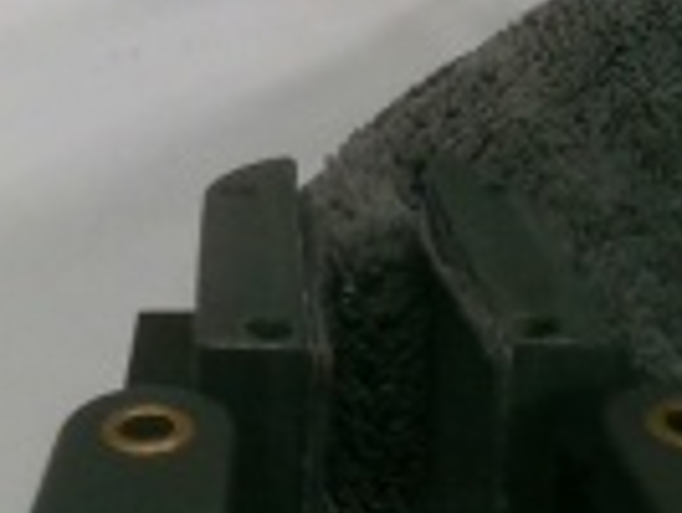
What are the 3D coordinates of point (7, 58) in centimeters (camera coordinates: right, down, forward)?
(-8.3, -4.9, 26.7)

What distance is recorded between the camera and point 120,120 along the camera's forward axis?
264 millimetres

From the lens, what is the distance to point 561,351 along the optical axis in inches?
2.71

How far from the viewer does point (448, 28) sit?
12.45 inches

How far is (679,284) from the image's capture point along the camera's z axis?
145 millimetres

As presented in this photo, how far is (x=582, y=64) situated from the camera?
0.12m

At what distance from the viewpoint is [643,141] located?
0.448ft

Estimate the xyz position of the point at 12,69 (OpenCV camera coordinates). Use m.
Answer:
(-0.081, -0.046, 0.266)

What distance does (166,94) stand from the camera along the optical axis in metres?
0.27

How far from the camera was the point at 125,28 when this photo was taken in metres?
0.28

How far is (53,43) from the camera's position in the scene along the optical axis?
0.27 metres
